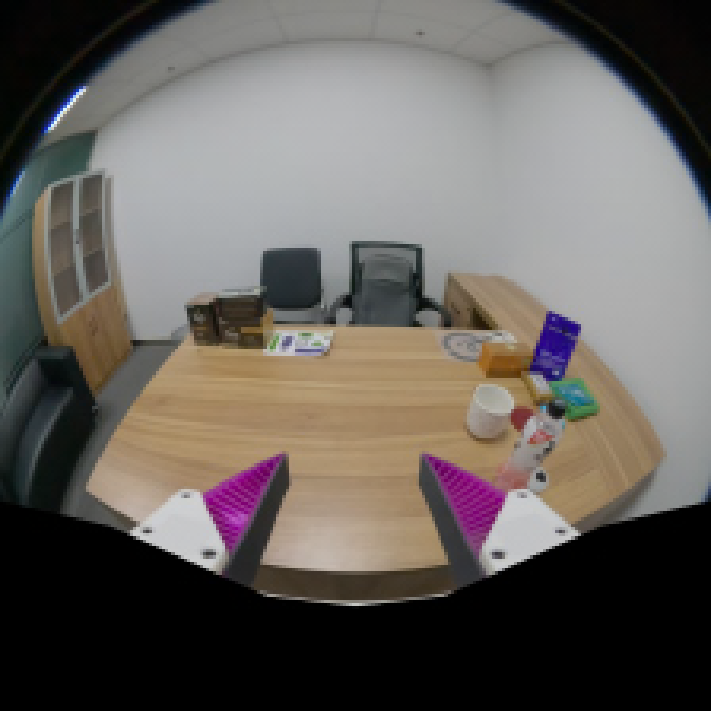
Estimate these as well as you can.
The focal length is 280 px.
Operator: Say which is more distant from the camera: the spot at pixel column 436, row 468 or the spot at pixel column 420, row 157.
Robot: The spot at pixel column 420, row 157
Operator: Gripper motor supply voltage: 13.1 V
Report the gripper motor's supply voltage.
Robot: 13.1 V
Operator: Any idea how far the long wooden conference table seen at column 334, row 407 is from the spot at pixel column 528, row 433?
Robot: Approximately 40.2 cm
Operator: How far is the spot at pixel column 449, row 169 from where the picture was taken?
Robot: Approximately 147.8 cm
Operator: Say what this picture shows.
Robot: A fisheye view of an office desk with a few items on it, seen past two gripper fingers with magenta ribbed inner faces.
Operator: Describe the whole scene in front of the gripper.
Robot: A wooden desk fills the middle of an office with plain white walls, with two dark chairs on its far side. Dark boxes and a printed sheet sit at the far left of the desk, while a white cup, a bottle with a dark cap and several small packages are on the right. A wooden cabinet with glass-paned doors and a black padded seat are off to the left.
Operator: Of the two, the long wooden conference table seen at column 334, row 407 and the spot at pixel column 528, row 433, which one is farther back?
Robot: The long wooden conference table seen at column 334, row 407
